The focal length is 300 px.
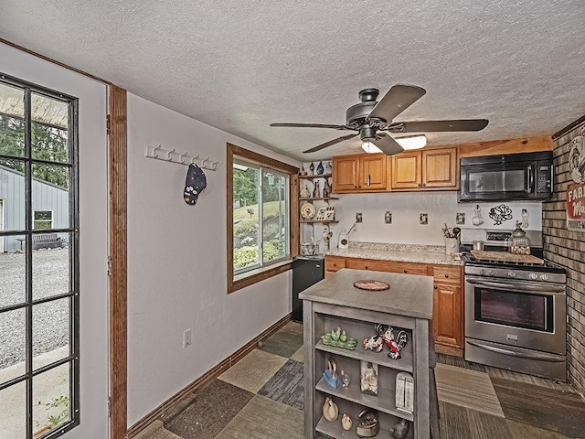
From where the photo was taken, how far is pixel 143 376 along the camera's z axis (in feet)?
6.69

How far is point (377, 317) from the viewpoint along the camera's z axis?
5.62 ft

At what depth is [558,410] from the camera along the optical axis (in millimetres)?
2264

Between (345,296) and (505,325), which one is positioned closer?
(345,296)

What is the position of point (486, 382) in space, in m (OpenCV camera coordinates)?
(1.70, 1.43, 2.63)

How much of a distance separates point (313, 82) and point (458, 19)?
2.64 feet

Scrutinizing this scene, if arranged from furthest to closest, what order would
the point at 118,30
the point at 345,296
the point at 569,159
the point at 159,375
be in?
the point at 569,159 → the point at 159,375 → the point at 345,296 → the point at 118,30

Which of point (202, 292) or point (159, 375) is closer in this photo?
point (159, 375)

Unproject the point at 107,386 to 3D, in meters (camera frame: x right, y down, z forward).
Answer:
(-1.12, 1.01, 1.81)

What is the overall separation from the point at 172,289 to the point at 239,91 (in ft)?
4.94

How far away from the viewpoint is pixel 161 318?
219 centimetres

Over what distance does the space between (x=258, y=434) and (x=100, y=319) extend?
4.13 feet

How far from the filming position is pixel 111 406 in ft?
6.00

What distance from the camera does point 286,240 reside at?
4.34 meters

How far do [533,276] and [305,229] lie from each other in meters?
2.73

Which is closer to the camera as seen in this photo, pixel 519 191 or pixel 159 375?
pixel 159 375

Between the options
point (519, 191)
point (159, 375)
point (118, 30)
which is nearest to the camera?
point (118, 30)

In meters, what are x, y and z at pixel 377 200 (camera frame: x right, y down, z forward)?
(1.15, -0.26, 4.10)

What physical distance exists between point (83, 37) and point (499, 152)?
3.57 meters

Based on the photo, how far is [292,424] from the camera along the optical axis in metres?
2.09

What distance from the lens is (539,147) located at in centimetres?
297

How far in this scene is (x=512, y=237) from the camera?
326 cm

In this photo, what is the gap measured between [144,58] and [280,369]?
266cm
